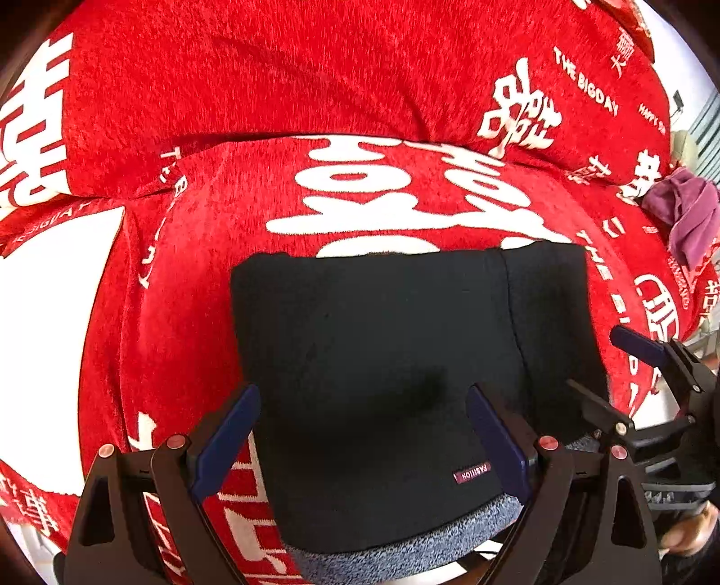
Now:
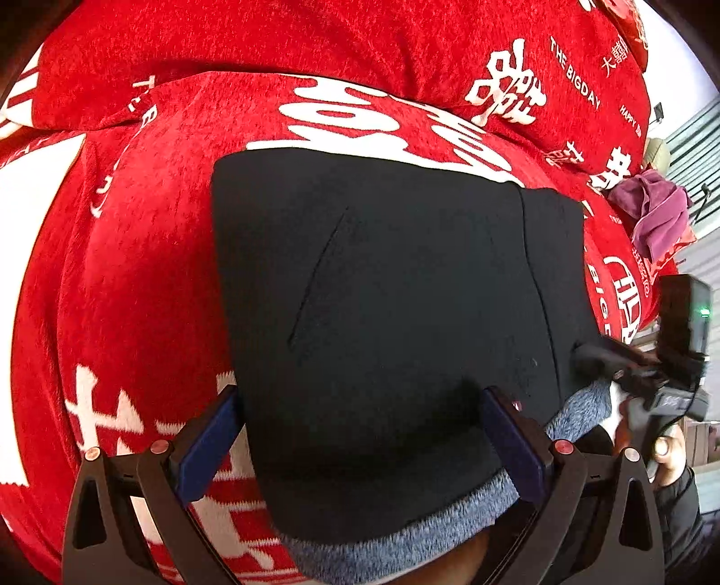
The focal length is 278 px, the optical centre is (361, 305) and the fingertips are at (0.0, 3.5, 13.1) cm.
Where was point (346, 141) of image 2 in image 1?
[356, 208]
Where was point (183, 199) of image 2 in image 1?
[216, 282]
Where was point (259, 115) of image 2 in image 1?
[277, 188]
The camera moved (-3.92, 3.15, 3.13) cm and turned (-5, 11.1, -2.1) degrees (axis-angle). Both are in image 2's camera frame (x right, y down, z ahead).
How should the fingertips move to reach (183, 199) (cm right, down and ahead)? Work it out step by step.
Same point in image 1: (216, 282)
Lens distortion: too large to triangulate
Estimated depth ≈ 15.8 cm
Right of the camera ≈ -12.6 cm
Down from the camera ≈ -7.6 cm
From the fingertips = (right, down, depth) - fingertips = (-12.6, -7.6, 15.8) - (0.0, 3.5, 13.1) = (-12.6, -11.1, 2.7) cm
If I closed now, would that point be between the fingertips? no
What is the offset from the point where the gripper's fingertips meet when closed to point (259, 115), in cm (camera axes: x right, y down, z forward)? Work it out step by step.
Same point in image 1: (277, 188)
Lens distortion: too large to triangulate
Estimated depth ≈ 22.0 cm
Right of the camera ≈ -10.3 cm
Down from the camera ≈ -19.3 cm
From the fingertips = (right, down, depth) - fingertips = (-10.3, -19.3, 22.0) - (0.0, 3.5, 13.1) = (-10.3, -22.8, 8.9) cm
If I closed now, would that point be between the fingertips? no
